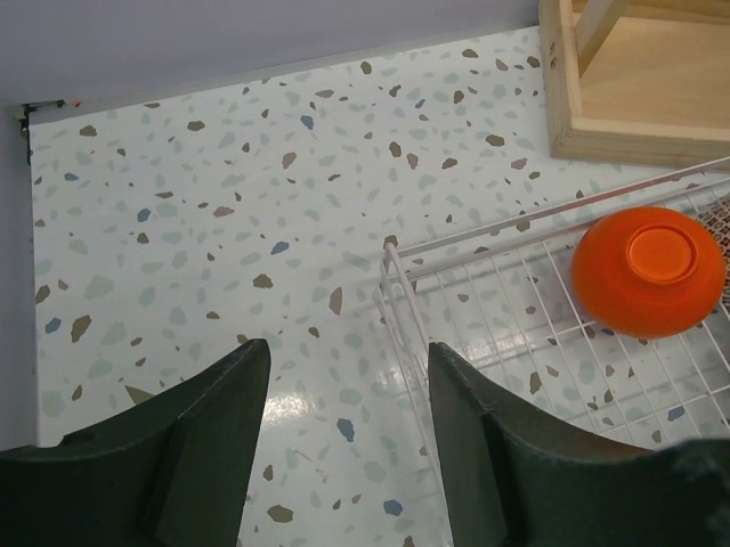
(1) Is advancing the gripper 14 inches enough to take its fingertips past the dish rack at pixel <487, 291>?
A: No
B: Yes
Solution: B: Yes
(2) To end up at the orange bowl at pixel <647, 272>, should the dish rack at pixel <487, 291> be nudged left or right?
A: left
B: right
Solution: B: right
